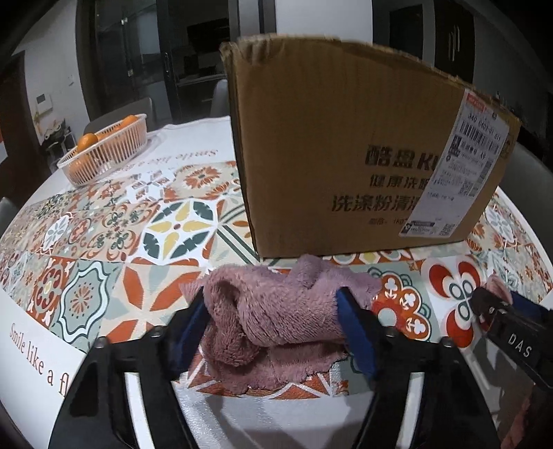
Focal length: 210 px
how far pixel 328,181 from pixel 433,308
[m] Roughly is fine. ~0.13 m.
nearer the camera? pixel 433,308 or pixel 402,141 Pixel 402,141.
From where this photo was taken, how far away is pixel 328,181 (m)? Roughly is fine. ~0.11 m.
